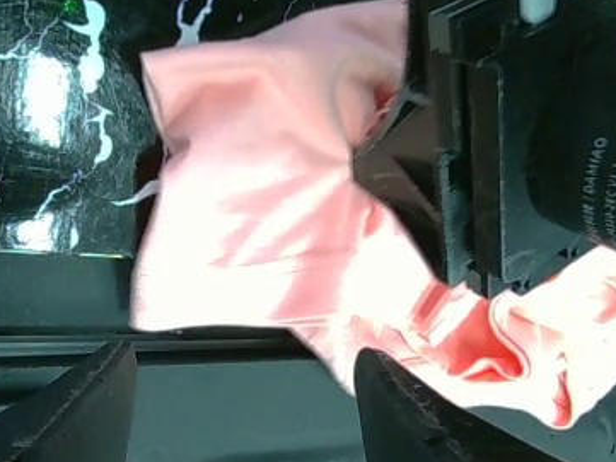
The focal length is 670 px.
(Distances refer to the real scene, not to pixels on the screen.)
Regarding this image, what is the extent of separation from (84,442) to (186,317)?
15.5 cm

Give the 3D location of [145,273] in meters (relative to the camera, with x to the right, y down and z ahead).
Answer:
(-0.060, 0.016, 0.240)

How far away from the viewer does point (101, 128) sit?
0.224 metres

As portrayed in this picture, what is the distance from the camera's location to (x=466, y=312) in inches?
12.66

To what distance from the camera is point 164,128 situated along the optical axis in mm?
230

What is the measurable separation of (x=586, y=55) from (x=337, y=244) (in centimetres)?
13.1

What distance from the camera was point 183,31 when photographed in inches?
9.10

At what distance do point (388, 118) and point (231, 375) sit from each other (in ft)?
0.413

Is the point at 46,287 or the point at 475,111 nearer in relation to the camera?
the point at 475,111

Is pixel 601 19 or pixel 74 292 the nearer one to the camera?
pixel 601 19

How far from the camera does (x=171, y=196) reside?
9.03 inches

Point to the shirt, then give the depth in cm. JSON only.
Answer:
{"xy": [268, 207], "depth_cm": 25.8}

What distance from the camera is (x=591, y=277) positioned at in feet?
1.164

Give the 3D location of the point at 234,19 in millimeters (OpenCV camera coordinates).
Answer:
(-27, -75, 240)

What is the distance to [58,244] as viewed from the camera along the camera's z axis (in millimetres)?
224

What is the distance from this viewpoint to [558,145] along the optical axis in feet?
0.554

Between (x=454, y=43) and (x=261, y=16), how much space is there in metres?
0.106

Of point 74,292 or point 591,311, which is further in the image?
point 591,311
